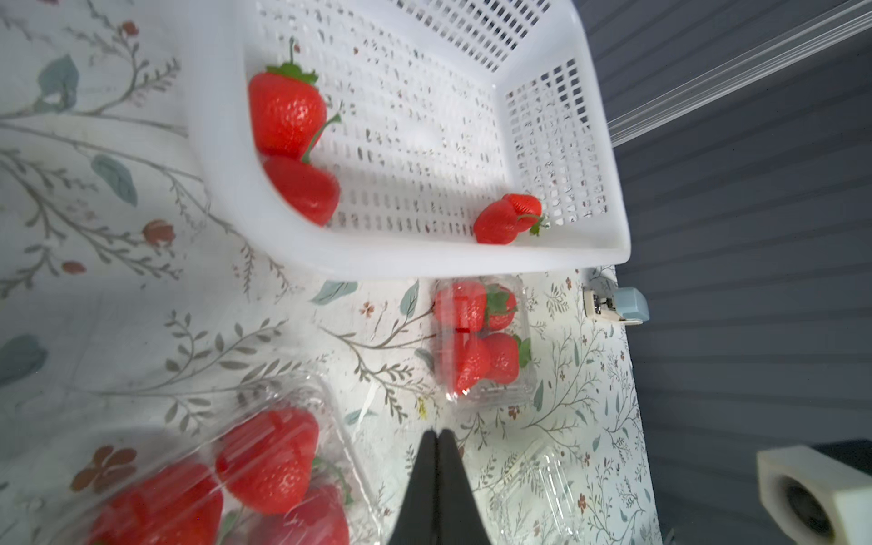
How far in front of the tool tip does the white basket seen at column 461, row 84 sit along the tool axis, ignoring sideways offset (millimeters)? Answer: Around 320 millimeters.
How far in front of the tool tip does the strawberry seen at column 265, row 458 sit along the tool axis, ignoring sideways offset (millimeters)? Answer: Around 19 millimeters.
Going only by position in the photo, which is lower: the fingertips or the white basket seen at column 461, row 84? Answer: The fingertips.
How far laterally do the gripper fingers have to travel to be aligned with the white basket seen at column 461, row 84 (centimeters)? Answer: Right: 2.8 centimeters.
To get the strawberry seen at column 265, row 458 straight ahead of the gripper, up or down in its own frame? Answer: Down.
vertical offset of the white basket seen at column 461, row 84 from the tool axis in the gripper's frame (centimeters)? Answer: Up: 10.9 centimeters.
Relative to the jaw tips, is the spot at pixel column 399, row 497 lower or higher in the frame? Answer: Lower.
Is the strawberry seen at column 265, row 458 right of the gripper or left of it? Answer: Left.
